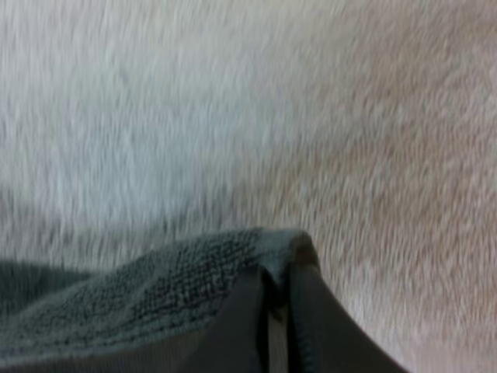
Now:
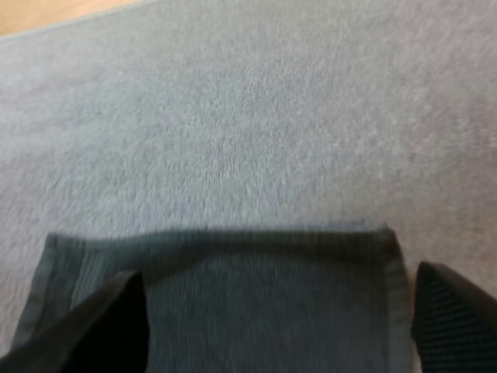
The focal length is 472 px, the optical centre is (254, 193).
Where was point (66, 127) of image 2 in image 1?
out of view
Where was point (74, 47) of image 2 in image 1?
out of view
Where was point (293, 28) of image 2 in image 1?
out of view
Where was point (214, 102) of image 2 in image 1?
out of view
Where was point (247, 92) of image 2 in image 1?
out of view
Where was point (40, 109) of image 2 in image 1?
out of view
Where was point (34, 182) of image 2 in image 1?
out of view
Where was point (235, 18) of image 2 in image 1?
out of view
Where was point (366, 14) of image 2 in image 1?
out of view
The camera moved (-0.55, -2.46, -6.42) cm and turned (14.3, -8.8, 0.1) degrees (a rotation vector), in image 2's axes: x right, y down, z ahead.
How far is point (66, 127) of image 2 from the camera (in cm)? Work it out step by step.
In image 1: out of view, so can't triangulate
Depth by eye ≈ 38.6 cm
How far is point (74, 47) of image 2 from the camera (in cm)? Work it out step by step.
In image 1: out of view, so can't triangulate
Depth by eye ≈ 40.7 cm
